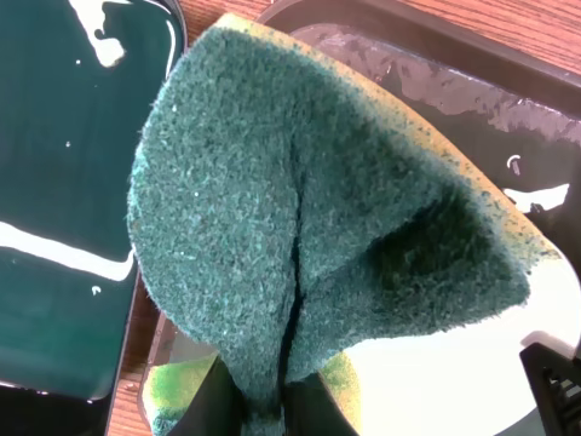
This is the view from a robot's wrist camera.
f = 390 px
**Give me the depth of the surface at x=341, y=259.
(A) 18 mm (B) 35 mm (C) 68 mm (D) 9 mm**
C

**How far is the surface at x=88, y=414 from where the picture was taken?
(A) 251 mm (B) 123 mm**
A

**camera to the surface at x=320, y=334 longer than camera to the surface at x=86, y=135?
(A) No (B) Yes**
A

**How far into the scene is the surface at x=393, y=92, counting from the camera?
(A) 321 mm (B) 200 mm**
B

